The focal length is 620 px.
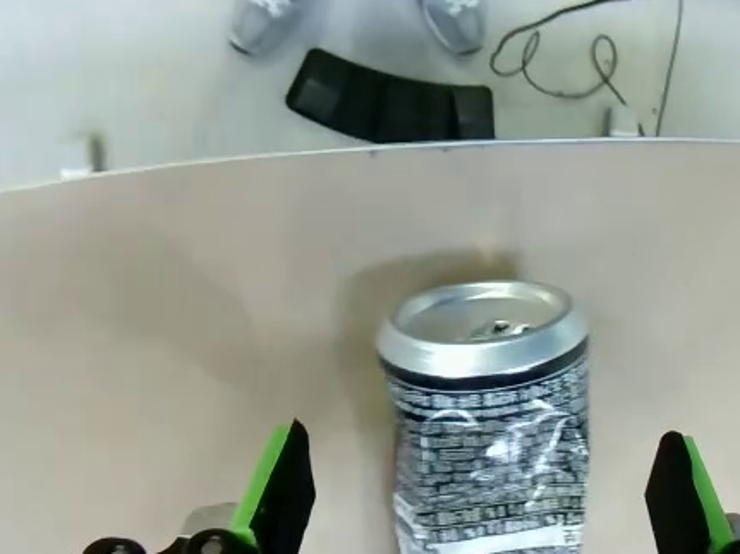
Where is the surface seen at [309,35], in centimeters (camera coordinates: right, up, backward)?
(-9.7, 36.7, -90.0)

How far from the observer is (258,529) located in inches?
4.15

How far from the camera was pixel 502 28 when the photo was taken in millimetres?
932

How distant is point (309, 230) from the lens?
158mm

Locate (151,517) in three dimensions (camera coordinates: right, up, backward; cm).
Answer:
(-6.5, -6.9, -16.6)

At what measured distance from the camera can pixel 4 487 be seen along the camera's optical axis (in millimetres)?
154

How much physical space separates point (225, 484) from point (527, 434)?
0.290ft

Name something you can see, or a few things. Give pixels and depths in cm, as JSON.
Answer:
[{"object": "can", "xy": [485, 458], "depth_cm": 13.6}]

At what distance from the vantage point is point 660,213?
0.584ft

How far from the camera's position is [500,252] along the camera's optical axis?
0.17m

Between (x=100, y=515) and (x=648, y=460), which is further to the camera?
(x=648, y=460)

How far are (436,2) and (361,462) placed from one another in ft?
2.66

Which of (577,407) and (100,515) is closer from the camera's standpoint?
(577,407)

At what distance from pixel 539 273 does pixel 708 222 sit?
0.213 feet

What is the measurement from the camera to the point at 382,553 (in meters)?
0.19

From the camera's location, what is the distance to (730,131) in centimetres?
107.9

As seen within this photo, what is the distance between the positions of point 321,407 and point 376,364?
0.064 ft

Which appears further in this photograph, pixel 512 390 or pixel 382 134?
pixel 382 134
